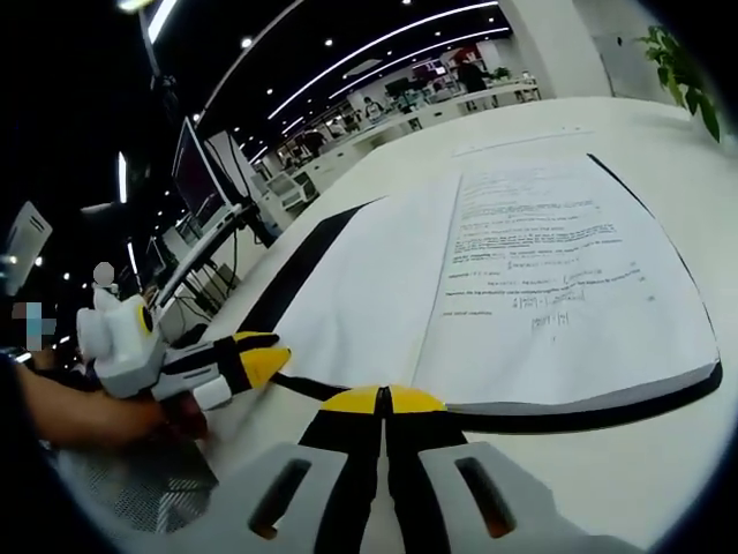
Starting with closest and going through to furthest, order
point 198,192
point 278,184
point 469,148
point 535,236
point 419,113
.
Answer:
point 535,236, point 469,148, point 198,192, point 419,113, point 278,184

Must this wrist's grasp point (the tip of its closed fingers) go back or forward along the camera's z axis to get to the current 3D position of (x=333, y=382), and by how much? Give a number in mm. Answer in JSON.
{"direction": "forward", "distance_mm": 25}

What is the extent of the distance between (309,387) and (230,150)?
5.293 metres

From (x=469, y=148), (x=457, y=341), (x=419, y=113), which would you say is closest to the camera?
(x=457, y=341)

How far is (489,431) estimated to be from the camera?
0.091m

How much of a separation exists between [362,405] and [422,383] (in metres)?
0.044

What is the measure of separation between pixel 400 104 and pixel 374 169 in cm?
534.2

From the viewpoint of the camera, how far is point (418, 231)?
239 mm

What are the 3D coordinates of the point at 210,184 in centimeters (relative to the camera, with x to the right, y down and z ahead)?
(-35.5, -21.0, 39.5)

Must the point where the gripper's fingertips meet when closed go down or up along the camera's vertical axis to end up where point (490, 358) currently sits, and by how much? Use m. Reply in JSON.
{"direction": "up", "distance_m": 0.025}

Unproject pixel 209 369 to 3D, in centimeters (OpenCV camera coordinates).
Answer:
(-13.6, 6.9, 15.3)

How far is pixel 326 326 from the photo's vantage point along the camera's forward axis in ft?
0.662

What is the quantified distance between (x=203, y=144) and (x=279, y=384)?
491mm

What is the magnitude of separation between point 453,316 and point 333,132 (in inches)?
241.18

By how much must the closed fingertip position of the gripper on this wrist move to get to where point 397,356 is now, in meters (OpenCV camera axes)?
(0.007, -0.019, 0.015)

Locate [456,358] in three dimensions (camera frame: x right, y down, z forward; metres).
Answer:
(0.040, 0.039, 0.118)

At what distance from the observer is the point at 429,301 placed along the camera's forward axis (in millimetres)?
160

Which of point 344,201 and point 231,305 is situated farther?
point 344,201

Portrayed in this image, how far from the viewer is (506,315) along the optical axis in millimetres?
120

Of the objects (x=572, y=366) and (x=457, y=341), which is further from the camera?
(x=457, y=341)

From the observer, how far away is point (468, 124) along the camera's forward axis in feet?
2.001

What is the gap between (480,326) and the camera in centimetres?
12.5

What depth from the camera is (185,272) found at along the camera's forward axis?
0.356 meters

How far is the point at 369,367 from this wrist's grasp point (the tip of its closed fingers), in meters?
0.023

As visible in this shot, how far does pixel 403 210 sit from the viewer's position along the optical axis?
30.0 cm

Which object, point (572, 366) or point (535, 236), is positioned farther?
point (535, 236)

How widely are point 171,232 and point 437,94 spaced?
619.9cm
